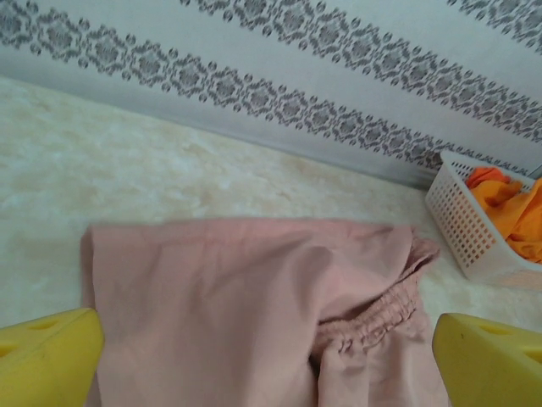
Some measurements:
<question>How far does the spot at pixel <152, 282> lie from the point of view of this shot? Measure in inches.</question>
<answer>13.3 inches</answer>
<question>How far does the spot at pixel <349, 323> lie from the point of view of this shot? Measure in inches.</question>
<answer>14.7 inches</answer>
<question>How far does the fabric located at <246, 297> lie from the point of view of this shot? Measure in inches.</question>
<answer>13.4 inches</answer>
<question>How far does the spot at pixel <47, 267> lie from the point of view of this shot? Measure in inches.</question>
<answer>12.6 inches</answer>
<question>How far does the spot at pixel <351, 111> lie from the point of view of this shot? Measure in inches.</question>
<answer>23.6 inches</answer>
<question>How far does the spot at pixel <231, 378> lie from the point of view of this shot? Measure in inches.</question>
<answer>11.1 inches</answer>
